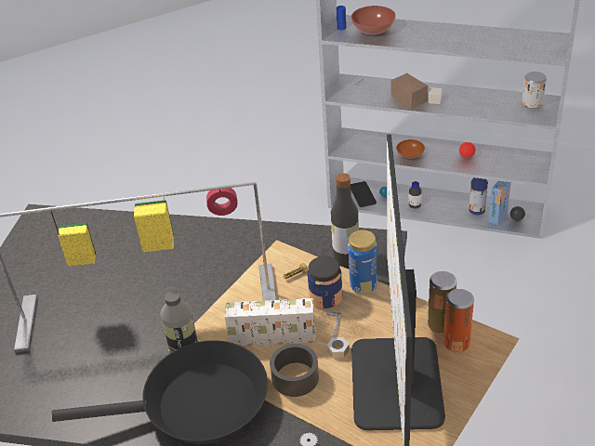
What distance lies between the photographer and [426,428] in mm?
1589

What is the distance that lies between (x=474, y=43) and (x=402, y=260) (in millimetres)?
1756

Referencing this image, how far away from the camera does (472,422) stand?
2656 mm

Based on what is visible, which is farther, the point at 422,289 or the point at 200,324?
the point at 422,289

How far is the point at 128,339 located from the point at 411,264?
5.235ft

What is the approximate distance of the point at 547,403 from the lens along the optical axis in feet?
8.823

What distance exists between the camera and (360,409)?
1.624 meters

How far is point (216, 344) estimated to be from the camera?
1.732 meters

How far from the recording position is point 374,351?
68.05 inches

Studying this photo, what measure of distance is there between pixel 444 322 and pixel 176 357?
21.19 inches

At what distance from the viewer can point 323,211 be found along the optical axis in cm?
347.1

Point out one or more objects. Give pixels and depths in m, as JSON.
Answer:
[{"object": "monitor", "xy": [379, 352], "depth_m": 1.726}]

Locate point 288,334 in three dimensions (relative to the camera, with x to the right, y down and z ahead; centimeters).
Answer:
(-1.8, 22.6, 175.3)

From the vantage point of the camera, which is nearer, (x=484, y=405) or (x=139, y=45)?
(x=484, y=405)

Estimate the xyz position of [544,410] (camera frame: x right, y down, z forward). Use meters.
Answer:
(0.765, 0.581, 2.672)

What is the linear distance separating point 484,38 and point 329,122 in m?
0.659

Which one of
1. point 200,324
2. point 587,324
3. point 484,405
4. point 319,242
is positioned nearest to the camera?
point 200,324

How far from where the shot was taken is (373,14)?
3.051m
